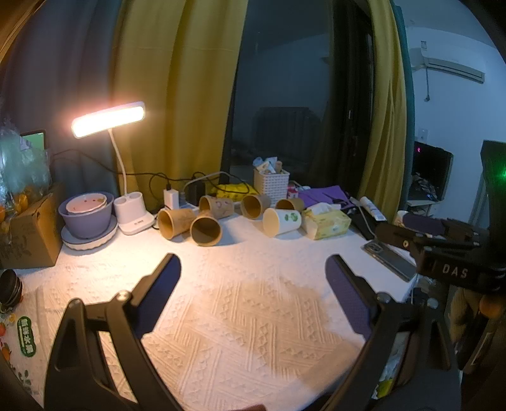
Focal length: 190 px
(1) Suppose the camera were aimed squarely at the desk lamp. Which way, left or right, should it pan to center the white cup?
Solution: right
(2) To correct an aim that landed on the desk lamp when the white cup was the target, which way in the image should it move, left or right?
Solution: right
